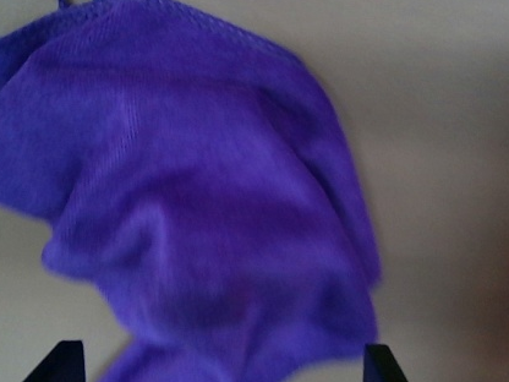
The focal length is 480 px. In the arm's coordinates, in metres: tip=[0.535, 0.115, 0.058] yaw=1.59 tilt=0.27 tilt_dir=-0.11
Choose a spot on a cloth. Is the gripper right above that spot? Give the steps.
Cloth: at (176, 147)
Spot straight below the gripper: (235, 295)
Gap right in the image ≈ -0.022 m
Gap up in the image ≈ 0.060 m
Image right, in the arm's axes = (cos(yaw), sin(yaw)) = (cos(1.59), sin(1.59)) = (-0.019, 1.000)
Image up, in the arm's axes = (-sin(yaw), cos(yaw)) = (-1.000, -0.019)
Move = gap right × image right + gap up × image up = -0.022 × (-0.019, 1.000) + 0.060 × (-1.000, -0.019) = (-0.060, -0.023) m
Target = tip + move = (0.535, 0.115) + (-0.060, -0.023) = (0.475, 0.092) m
Length of the move = √((-0.060)² + (-0.023)²) = 0.064 m
Lined up (within 0.02 m)? 0.064 ≥ 0.02, so no
